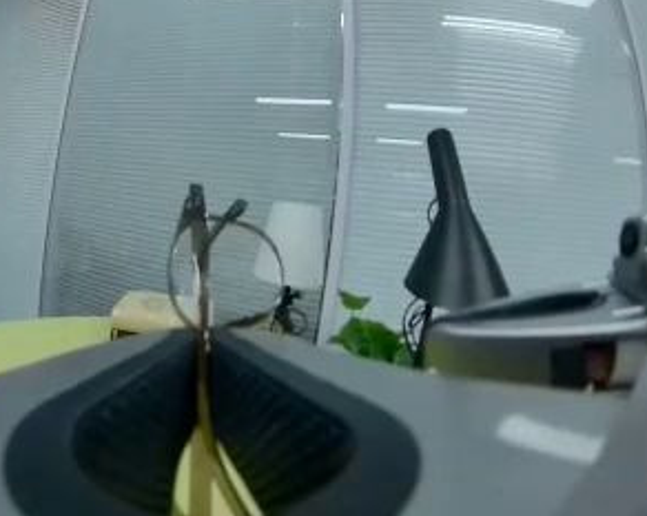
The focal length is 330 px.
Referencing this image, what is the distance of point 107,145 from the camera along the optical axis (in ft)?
3.219

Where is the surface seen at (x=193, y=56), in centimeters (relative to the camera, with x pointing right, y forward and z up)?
(-41.0, 94.8, 69.0)

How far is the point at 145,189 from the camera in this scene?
1004mm

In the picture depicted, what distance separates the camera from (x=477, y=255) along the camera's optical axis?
1.473 feet

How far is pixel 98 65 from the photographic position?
0.934 meters

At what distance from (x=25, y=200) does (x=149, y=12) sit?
96.9 centimetres

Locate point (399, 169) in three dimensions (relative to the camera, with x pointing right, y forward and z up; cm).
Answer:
(23.6, 102.7, 25.3)

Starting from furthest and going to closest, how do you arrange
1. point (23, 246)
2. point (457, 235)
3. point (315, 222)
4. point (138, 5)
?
point (23, 246) > point (138, 5) > point (315, 222) > point (457, 235)

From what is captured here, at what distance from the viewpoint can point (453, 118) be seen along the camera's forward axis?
100.9 centimetres

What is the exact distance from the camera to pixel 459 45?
0.978 m

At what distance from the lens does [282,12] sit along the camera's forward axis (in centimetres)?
93.7

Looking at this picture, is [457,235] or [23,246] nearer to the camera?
[457,235]

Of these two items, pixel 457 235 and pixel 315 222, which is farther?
pixel 315 222

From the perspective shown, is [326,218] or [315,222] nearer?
[315,222]

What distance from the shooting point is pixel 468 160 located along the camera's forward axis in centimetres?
102.5

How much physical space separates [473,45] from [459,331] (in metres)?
1.149

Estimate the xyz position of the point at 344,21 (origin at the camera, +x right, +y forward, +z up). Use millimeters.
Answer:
(120, 935, 735)

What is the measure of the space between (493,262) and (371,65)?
795 millimetres

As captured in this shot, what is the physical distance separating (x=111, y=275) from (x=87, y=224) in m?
0.218

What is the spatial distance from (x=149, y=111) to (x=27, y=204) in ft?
2.284

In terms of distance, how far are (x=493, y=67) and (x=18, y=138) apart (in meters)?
1.867

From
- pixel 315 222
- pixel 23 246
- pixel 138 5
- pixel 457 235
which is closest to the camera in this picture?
pixel 457 235

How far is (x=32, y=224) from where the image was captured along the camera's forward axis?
1.016 metres
